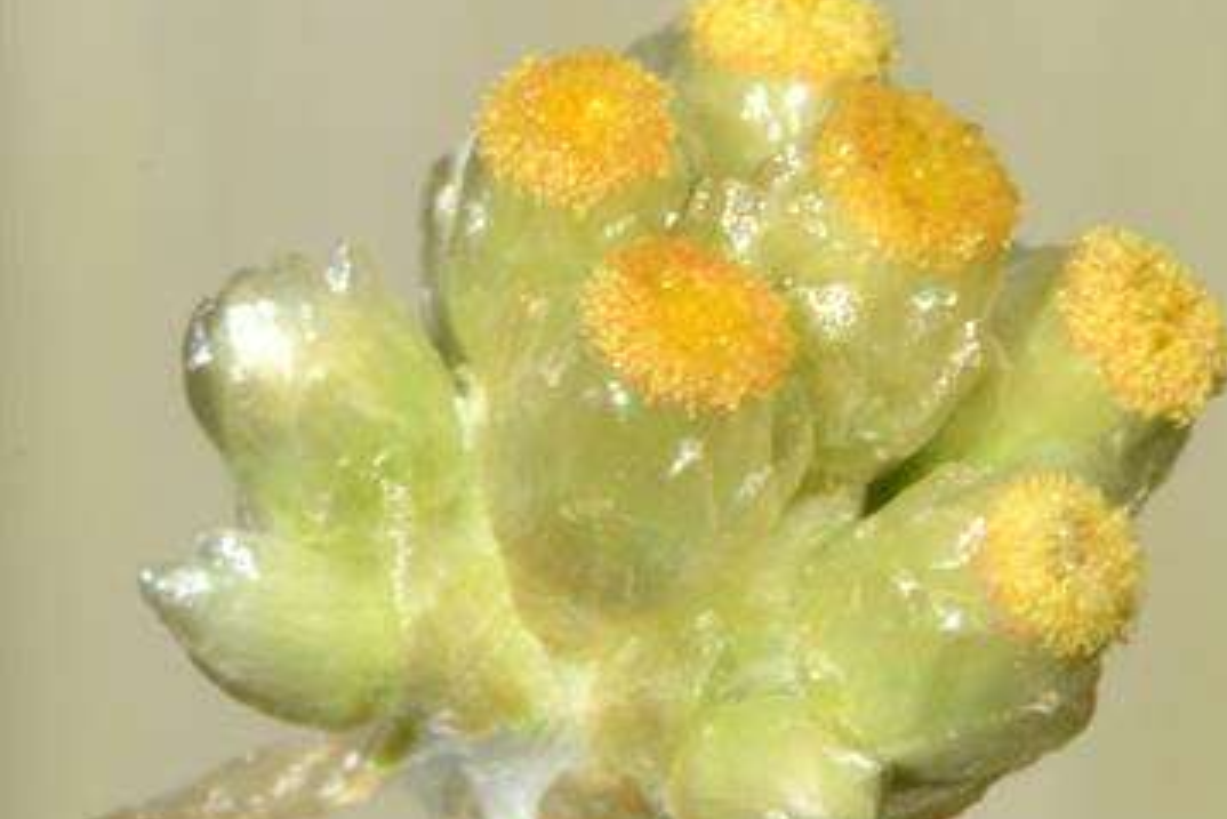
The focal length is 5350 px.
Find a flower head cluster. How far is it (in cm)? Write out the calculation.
Pixel: (700, 454)
Opposite edges: (145, 577), (1225, 351)
Size in pixels = √((1225 − 145)² + (577 − 351)²) = 1103 px
True size ≈ 1.1 cm
Distance from the camera = focal length × true size / size in pixels = 5350 × 1.1 / 1103 = 5.3 cm
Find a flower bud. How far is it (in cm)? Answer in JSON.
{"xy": [889, 269], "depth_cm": 5.3}
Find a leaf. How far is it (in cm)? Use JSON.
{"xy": [275, 786], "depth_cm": 5.4}
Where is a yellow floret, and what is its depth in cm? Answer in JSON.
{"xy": [687, 327], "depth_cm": 5.2}
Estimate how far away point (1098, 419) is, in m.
0.05
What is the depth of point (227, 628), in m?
0.05
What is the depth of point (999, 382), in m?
0.05
